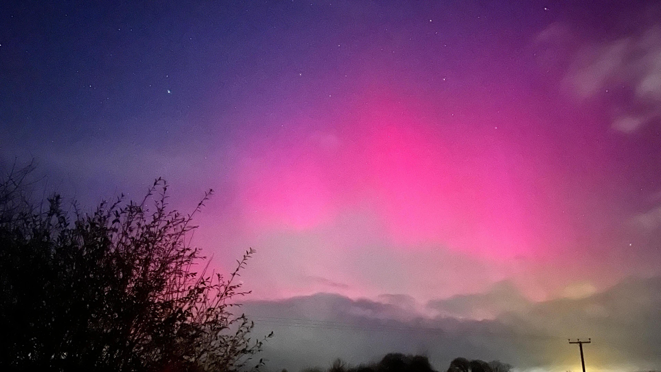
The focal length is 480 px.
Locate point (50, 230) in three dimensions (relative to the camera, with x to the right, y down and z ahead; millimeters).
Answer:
(-3511, 558, 5992)

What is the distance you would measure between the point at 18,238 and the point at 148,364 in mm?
2218

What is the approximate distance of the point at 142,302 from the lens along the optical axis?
5801 millimetres

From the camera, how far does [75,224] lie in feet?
19.9

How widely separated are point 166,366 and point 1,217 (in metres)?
2.87

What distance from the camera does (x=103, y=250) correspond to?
19.0ft

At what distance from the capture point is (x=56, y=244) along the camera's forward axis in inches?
230

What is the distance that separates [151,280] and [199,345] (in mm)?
1163

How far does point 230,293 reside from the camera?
272 inches

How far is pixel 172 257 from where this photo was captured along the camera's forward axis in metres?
6.24

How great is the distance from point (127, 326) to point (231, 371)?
1.86 m

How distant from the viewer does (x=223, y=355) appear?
22.7 ft

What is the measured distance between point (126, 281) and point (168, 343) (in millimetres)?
942

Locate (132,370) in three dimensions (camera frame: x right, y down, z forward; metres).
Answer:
(-2.39, 2.22, 5.77)

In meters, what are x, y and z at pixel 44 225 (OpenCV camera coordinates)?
(-3.62, 0.50, 6.05)

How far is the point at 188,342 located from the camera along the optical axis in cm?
618

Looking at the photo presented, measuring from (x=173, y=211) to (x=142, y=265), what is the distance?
84cm

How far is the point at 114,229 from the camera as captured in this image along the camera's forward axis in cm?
611
